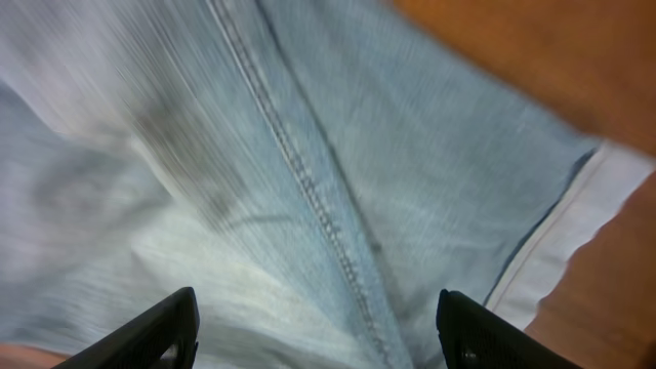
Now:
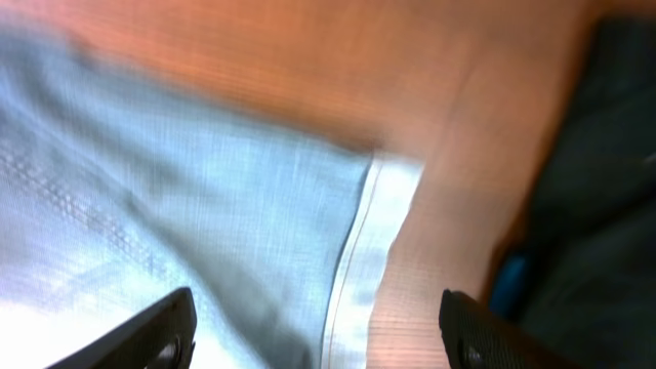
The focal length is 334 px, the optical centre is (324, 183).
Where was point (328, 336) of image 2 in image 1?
hidden
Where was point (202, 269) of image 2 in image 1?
[370, 226]
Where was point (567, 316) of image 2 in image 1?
out of view
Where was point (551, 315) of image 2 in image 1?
out of view
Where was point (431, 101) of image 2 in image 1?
out of view
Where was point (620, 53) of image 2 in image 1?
out of view
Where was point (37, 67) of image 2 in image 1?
out of view
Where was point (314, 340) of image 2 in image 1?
hidden
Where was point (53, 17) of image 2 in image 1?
out of view
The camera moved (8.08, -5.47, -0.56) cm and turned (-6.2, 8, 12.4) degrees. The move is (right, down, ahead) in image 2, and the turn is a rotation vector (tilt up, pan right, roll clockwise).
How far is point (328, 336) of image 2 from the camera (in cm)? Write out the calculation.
In image 1: hidden, so can't triangulate
Depth by eye: about 25.3 cm
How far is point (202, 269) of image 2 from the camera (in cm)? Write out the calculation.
In image 1: (370, 226)
Lens distortion: small
With the camera's turn undone = (370, 226) rotated by (6.2, -8, -12.4) degrees = (327, 184)
Parallax in x = 327 - 202 = 125 px
Pixels from centre = 327 - 324 = 3 px
Depth = (focal length * move right - pixels from centre * move ahead) / parallax = (334 * 8.08 - 3 * (-0.56)) / 125 = (2698.72 - (-1.68)) / 125 = 2700.4 / 125 = 21.6 cm
